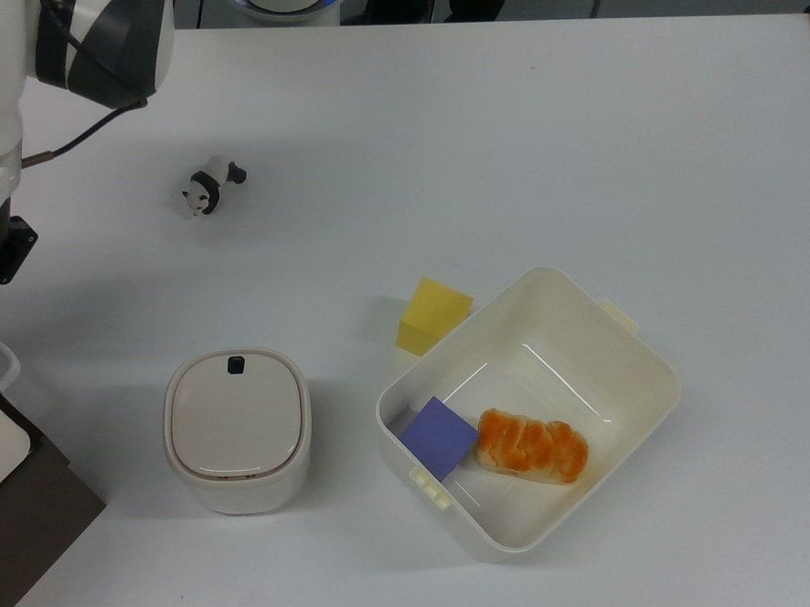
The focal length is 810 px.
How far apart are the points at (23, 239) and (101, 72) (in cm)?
19.7
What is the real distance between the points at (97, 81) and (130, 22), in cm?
5.1
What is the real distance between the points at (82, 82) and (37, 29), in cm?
4.7
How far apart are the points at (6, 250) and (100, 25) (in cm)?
24.5
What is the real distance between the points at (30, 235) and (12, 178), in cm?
12.0
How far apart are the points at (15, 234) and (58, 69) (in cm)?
17.9
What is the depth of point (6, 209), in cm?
64.2
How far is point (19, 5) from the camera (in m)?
0.514
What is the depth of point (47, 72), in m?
0.603
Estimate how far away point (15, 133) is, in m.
0.582
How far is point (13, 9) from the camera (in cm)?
50.7
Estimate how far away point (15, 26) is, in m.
0.516
